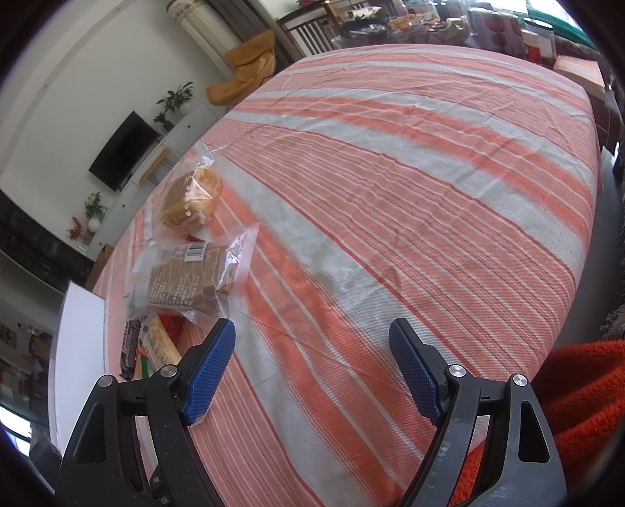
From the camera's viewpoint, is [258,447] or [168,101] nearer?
[258,447]

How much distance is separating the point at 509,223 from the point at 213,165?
1.303 feet

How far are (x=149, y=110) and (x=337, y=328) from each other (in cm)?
300.9

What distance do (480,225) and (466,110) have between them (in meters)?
0.14

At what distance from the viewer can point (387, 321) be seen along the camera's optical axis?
12.1 centimetres

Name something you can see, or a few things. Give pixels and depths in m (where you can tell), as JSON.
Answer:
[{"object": "crowded dining table", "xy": [410, 23]}, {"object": "biscuit bag", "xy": [191, 277], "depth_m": 0.175}, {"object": "red sleeve", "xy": [586, 394]}]

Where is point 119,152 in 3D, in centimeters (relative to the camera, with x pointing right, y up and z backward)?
(-215.2, 120.2, -189.5)

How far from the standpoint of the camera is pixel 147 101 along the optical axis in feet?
5.86

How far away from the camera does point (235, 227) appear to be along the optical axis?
0.23m

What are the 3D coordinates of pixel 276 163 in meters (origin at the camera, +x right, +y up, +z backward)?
(-0.037, 0.107, -0.254)

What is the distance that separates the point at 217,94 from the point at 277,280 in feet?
6.96

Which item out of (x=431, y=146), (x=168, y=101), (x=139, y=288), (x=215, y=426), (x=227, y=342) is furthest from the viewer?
(x=168, y=101)

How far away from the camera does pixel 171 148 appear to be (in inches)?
84.04

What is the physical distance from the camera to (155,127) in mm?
2011

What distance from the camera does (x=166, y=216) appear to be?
9.67 inches

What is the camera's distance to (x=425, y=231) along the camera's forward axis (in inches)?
5.23

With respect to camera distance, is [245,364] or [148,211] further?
[148,211]

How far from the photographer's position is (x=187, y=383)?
0.07m
